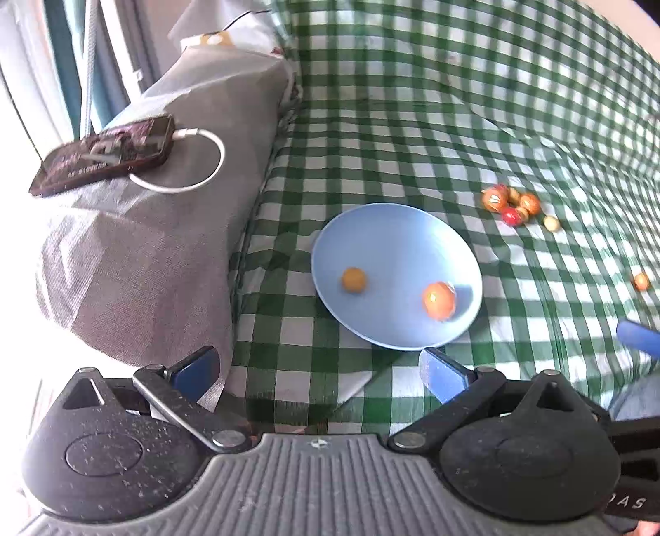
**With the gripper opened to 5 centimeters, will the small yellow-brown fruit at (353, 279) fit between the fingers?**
Yep.

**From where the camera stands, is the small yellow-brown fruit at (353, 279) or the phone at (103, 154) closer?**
phone

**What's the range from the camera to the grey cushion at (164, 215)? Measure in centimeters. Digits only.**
21.7

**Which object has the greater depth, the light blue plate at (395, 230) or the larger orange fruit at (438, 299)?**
light blue plate

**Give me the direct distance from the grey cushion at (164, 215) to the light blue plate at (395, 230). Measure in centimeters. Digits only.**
26.9

